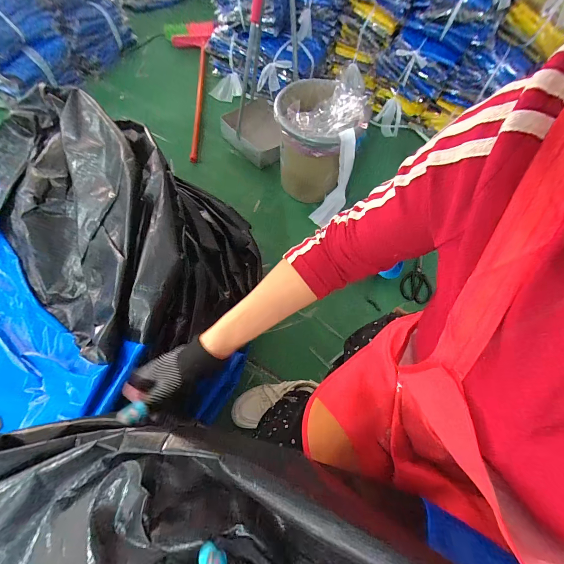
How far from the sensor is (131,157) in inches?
22.03

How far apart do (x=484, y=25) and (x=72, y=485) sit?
5.120 feet

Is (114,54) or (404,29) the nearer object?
(404,29)

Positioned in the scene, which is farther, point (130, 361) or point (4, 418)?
point (4, 418)

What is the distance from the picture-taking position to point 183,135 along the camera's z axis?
4.914 feet

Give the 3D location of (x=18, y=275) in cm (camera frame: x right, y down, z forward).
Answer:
(-59.7, -1.5, 65.8)

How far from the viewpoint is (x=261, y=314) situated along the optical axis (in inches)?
15.11

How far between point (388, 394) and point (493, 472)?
19.9 cm

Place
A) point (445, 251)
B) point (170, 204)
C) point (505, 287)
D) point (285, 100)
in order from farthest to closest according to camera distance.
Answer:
1. point (285, 100)
2. point (170, 204)
3. point (445, 251)
4. point (505, 287)

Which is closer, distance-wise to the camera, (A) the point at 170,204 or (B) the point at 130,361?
(B) the point at 130,361

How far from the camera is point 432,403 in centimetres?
28.7

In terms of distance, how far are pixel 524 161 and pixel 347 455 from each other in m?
0.392

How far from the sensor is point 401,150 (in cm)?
141.1

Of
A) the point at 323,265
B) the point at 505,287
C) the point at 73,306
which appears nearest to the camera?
the point at 505,287

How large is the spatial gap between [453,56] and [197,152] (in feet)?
3.658

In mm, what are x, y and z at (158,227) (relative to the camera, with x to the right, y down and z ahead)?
(-203, -89, 479)

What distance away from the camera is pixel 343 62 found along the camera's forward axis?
1.388 meters

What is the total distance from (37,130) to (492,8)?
1403mm

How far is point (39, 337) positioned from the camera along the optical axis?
61.0 centimetres

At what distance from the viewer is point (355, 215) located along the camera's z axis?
33.5 cm

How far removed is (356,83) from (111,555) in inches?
66.40

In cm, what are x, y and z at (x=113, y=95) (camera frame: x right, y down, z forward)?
(-77.1, -85.7, 133.5)

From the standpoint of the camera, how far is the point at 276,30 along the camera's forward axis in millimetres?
1154
